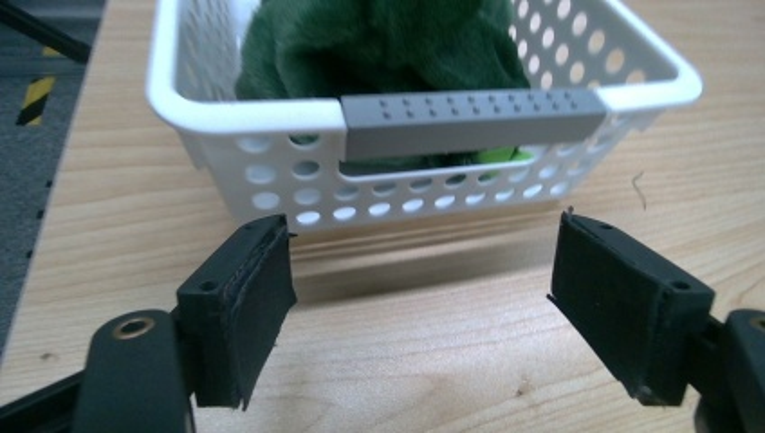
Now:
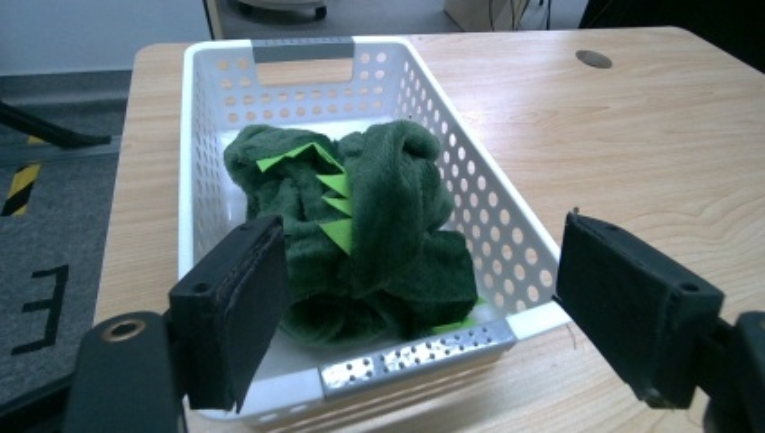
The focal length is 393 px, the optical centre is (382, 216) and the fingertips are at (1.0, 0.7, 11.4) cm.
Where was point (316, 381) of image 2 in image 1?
[337, 112]
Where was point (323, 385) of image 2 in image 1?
[347, 117]
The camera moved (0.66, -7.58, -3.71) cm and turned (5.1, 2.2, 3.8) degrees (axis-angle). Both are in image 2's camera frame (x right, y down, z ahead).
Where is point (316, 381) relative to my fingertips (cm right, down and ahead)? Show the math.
In image 1: (337, 112)
Lens distortion: small
Corrected for the turn = (337, 112) rotated by (-5.1, -2.2, -3.8) degrees = (317, 152)
Parallax in y = 152 − 381 = -229 px
Pixels from centre = 152 − 216 = -64 px
Depth = (focal length × move down − pixels from centre × move ahead) ÷ parallax = (393 × (-7.58) − (-64) × (-3.71)) ÷ (-229) = (-2978.94 − 237.44) ÷ (-229) = -3216.38 ÷ (-229) = 14.0 cm
Right of the camera = (x − centre x) × depth ÷ focal length = (316 − 382) × 14.0 ÷ 393 = -2.4 cm
Down from the camera = (y − centre y) × depth ÷ focal length = (381 − 216) × 14.0 ÷ 393 = 5.9 cm
From the fingertips = (right, down, depth) − fingertips = (-2.4, 5.9, 14.0) − (1.0, 0.7, 11.4) = (-3.4, 5.2, 2.6) cm
Between the fingers? no
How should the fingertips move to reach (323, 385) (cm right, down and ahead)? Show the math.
In image 1: (347, 117)
Lens distortion: small
Corrected for the turn = (347, 117) rotated by (-5.1, -2.2, -3.8) degrees = (327, 156)
Parallax in y = 156 − 385 = -229 px
Pixels from centre = 156 − 216 = -60 px
Depth = (focal length × move down − pixels from centre × move ahead) ÷ parallax = (393 × (-7.58) − (-60) × (-3.71)) ÷ (-229) = (-2978.94 − 222.6) ÷ (-229) = -3201.54 ÷ (-229) = 14.0 cm
Right of the camera = (x − centre x) × depth ÷ focal length = (323 − 382) × 14.0 ÷ 393 = -2.1 cm
Down from the camera = (y − centre y) × depth ÷ focal length = (385 − 216) × 14.0 ÷ 393 = 6.0 cm
From the fingertips = (right, down, depth) − fingertips = (-2.1, 6.0, 14.0) − (1.0, 0.7, 11.4) = (-3.1, 5.3, 2.6) cm
Between the fingers? no
